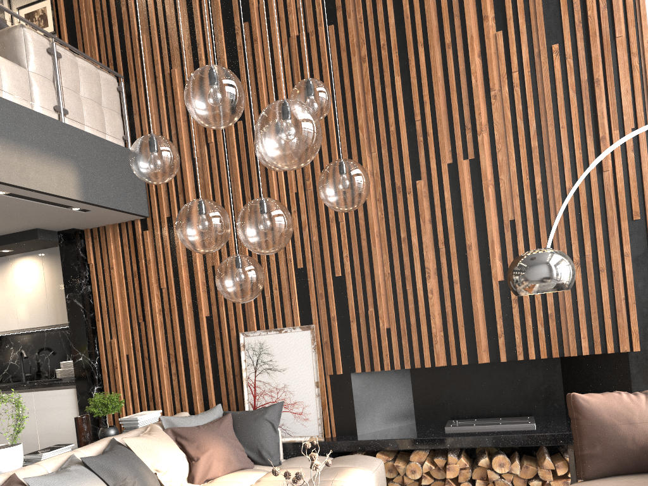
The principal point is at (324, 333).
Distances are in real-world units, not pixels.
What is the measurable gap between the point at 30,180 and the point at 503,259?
11.7ft

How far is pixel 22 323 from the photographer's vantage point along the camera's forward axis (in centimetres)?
595

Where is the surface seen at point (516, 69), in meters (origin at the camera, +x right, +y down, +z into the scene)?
(1.45, -1.99, 4.19)

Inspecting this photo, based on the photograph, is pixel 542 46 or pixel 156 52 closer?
pixel 542 46

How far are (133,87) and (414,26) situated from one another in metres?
2.67

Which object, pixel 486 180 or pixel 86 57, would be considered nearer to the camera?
pixel 486 180

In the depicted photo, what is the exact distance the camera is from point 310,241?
190 inches

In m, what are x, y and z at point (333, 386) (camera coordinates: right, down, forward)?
(0.08, 0.46, 4.84)

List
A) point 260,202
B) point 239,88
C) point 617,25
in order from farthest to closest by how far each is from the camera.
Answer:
point 617,25
point 260,202
point 239,88

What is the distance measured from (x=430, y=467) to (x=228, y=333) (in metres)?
2.15

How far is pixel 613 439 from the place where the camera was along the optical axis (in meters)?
3.13

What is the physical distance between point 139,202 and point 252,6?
199 centimetres

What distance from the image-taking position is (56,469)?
338cm

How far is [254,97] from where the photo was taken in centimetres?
489

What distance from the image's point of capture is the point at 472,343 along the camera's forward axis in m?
4.44

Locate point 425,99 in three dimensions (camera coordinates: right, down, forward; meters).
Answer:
(0.81, -1.86, 4.42)

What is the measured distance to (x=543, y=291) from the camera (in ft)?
8.67

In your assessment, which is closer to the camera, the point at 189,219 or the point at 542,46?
the point at 189,219

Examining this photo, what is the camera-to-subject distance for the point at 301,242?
4841mm

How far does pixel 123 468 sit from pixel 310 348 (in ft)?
6.23

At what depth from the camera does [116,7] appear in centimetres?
530

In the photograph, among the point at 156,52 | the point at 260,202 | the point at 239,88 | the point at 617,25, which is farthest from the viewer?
the point at 156,52

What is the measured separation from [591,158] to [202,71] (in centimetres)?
323
